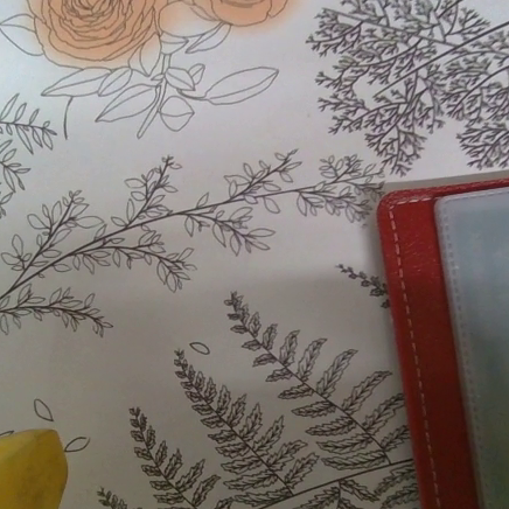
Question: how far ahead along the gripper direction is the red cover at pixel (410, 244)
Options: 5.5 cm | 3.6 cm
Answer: 3.6 cm

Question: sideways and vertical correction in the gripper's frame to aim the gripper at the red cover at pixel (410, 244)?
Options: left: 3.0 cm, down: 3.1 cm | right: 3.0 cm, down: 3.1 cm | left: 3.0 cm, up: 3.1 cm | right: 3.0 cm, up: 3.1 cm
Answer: right: 3.0 cm, up: 3.1 cm

